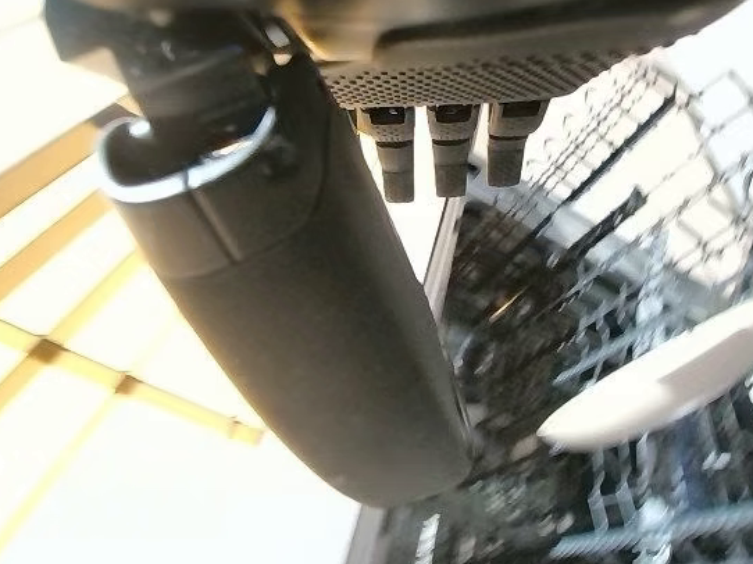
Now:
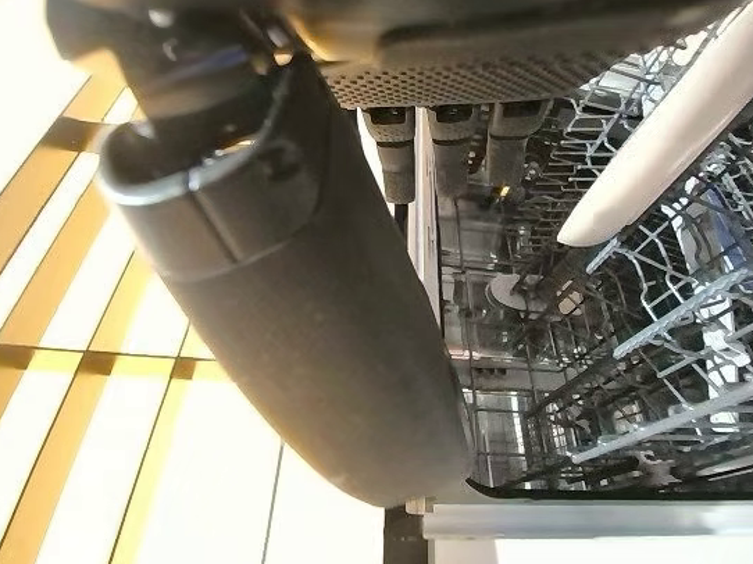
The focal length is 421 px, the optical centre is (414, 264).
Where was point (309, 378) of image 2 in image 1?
on the gripper
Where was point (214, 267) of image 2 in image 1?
on the gripper
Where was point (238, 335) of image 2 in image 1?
on the gripper
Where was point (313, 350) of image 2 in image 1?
on the gripper
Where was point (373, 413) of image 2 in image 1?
on the gripper
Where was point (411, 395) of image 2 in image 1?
on the gripper
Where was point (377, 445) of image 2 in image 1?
on the gripper
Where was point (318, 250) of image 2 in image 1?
on the gripper
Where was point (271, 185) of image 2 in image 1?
on the gripper
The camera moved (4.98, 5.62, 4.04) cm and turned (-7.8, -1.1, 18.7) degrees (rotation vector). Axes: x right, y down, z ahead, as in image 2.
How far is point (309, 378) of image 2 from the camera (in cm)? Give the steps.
Match in image 1: it moves with the camera, so can't triangulate
Estimated depth ~ 6.5 cm
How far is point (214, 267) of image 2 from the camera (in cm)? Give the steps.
Match in image 1: it moves with the camera, so can't triangulate
Estimated depth ~ 5.5 cm
